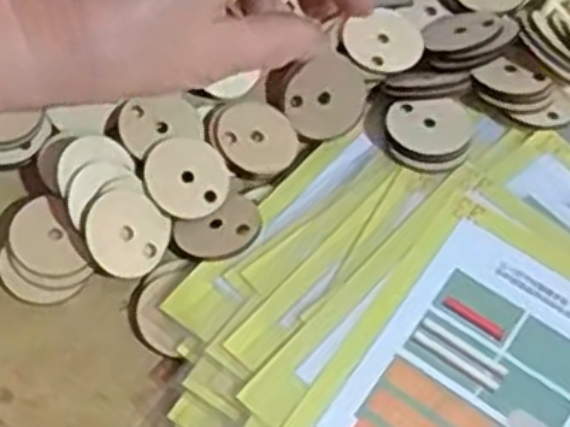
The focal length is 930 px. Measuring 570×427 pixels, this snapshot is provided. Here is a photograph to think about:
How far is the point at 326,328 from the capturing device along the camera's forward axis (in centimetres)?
34.7

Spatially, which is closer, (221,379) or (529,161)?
(221,379)

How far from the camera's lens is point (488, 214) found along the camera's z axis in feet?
1.246

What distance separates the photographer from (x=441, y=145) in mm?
392

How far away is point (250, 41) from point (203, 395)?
129 millimetres

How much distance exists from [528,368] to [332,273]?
0.260 feet

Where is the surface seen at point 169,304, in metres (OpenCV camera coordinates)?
(-0.044, 0.034, 0.349)

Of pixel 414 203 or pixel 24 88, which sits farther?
pixel 414 203

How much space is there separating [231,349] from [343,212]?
3.00 inches

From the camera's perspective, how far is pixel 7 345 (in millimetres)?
339

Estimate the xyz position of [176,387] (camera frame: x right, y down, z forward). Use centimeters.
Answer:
(-4.0, 6.4, 33.5)

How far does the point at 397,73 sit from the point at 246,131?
0.071m

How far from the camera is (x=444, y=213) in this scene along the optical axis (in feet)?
1.243

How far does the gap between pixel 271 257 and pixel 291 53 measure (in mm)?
78

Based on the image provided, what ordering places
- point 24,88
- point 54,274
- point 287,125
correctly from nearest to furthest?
point 24,88 → point 54,274 → point 287,125

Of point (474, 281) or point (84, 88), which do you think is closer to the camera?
point (84, 88)

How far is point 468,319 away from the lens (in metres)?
0.358

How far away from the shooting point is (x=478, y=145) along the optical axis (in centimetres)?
39.7

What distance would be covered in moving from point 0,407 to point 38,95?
0.115 metres

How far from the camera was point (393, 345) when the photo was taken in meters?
0.345

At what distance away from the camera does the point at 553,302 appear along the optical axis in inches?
14.35

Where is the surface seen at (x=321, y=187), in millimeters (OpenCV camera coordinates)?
(14, -10, 383)

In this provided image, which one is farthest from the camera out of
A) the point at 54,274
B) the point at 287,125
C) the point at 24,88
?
the point at 287,125
